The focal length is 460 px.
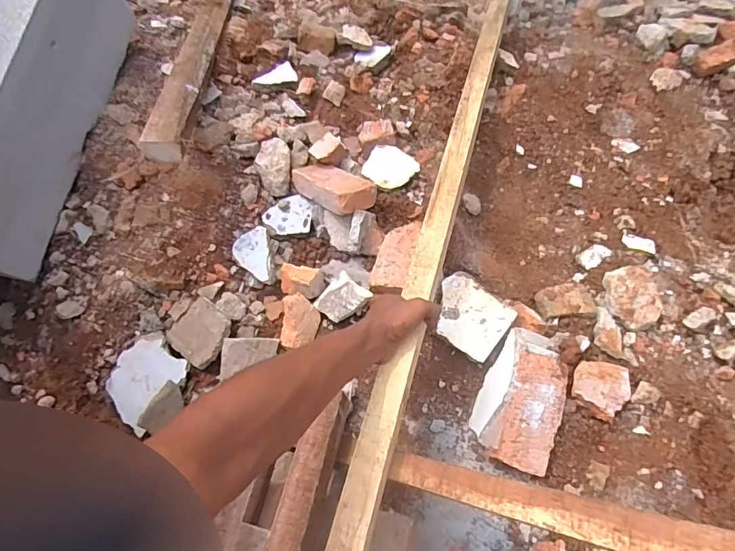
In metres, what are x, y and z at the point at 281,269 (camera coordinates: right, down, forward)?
(-0.158, -0.012, 0.858)

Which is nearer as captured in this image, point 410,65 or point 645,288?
point 645,288

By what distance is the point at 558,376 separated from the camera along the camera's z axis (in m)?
0.683

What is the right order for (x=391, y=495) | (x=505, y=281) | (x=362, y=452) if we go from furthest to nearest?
(x=505, y=281)
(x=391, y=495)
(x=362, y=452)

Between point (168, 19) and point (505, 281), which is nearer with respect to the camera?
point (505, 281)

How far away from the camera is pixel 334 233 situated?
2.755 feet

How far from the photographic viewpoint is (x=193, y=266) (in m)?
0.856

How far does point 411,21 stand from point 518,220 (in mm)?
564

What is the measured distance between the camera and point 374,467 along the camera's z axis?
1.723 feet

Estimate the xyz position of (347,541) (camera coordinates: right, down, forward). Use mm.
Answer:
(-21, 279, 486)

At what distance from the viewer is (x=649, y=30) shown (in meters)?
1.062

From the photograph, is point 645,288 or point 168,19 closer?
point 645,288

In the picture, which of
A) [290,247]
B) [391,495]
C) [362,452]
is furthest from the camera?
[290,247]

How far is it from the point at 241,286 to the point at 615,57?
951mm

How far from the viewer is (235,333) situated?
83.2 centimetres

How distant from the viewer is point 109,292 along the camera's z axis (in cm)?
85.8

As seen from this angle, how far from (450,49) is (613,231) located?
528 millimetres

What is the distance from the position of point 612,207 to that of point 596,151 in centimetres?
14.0

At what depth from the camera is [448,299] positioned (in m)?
0.767

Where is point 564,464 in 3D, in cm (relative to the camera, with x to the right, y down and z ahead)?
(28.8, 27.5, 67.6)

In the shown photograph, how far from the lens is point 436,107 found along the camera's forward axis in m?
0.960

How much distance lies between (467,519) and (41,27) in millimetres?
1040

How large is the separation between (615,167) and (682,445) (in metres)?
0.524
